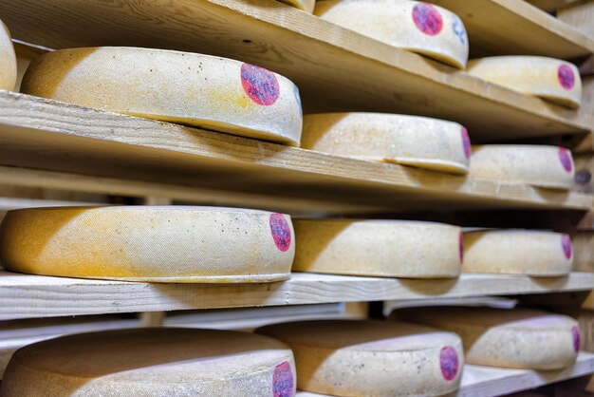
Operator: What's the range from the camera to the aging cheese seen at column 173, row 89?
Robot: About 1.284 meters
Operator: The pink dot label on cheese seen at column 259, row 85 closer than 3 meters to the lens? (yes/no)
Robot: Yes
